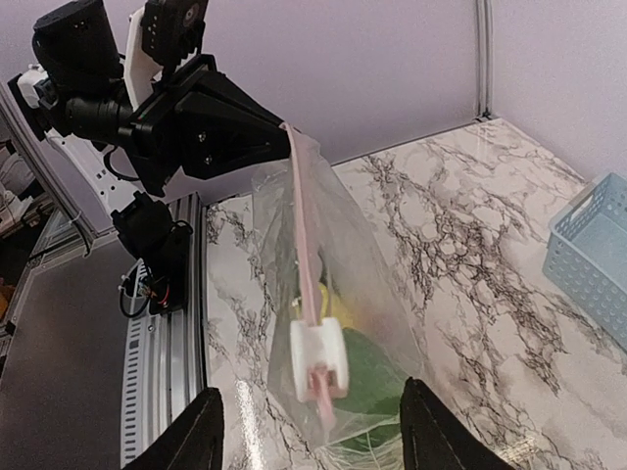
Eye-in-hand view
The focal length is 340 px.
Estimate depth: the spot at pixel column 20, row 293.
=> Around 64.6 cm
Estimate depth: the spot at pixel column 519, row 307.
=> Around 36.0 cm
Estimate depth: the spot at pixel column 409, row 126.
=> Around 73.6 cm
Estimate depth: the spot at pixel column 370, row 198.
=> Around 57.5 cm
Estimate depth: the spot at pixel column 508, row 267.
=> Around 40.5 cm
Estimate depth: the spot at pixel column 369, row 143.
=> Around 73.9 cm
